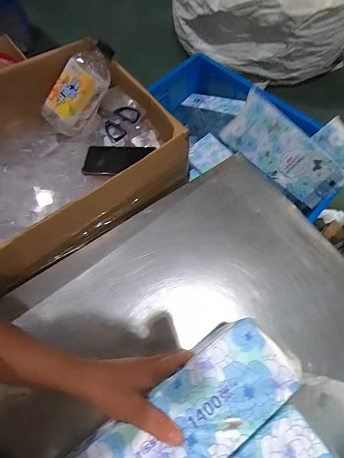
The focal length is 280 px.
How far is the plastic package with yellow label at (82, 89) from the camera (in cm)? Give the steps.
Edge pixels: (106, 43), (56, 131)
Real size ~ 24.1 cm
Size in pixels = sqrt((106 - 56)**2 + (131 - 43)**2) = 101 px
Distance from the camera = focal length * real size / size in pixels = 280 * 24.1 / 101 = 66.8 cm
